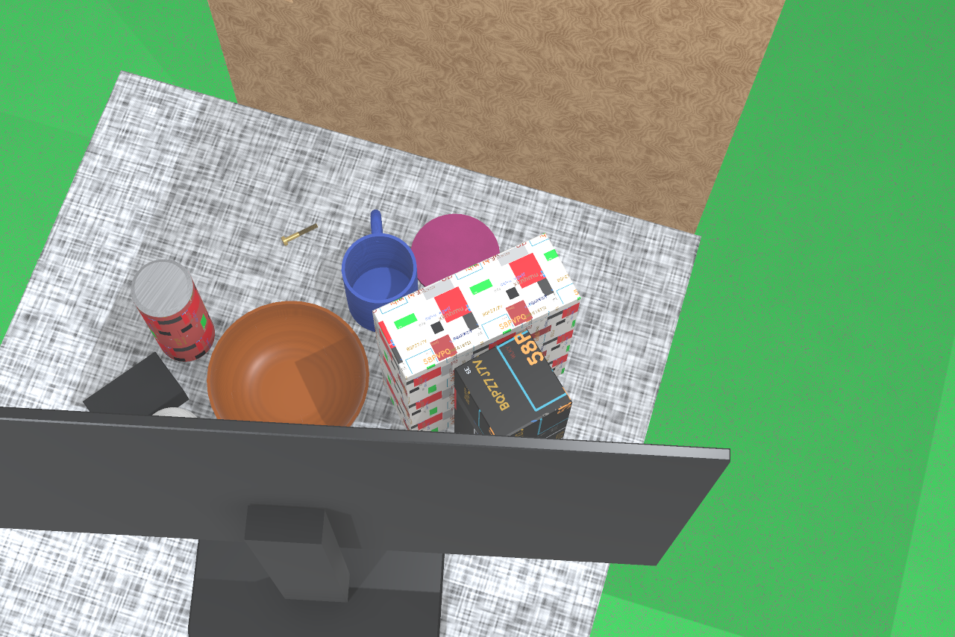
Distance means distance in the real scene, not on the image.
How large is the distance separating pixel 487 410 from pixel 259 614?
0.998 feet

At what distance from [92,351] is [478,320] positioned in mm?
415

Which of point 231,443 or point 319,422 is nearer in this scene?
point 231,443

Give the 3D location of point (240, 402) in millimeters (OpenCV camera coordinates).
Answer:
(-218, 77, 1379)

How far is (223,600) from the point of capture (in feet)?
4.328

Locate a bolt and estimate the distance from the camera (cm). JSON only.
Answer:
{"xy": [298, 234], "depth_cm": 143.9}

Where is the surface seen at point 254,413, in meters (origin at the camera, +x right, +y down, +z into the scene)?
(-0.205, 0.087, 1.381)

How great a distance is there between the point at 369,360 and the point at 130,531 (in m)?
0.299

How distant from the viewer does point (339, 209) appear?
4.775 ft

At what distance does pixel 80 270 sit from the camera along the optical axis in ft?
4.695

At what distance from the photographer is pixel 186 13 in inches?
91.75

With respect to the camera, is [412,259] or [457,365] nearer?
[457,365]

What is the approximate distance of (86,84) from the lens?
2287 mm

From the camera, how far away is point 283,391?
139.0 centimetres

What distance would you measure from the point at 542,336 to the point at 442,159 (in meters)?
0.725

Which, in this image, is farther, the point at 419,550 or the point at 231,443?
the point at 419,550

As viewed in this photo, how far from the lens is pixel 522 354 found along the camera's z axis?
1198 millimetres

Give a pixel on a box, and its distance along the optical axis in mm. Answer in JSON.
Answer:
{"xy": [510, 392], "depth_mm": 1188}

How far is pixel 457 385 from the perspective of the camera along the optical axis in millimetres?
1220
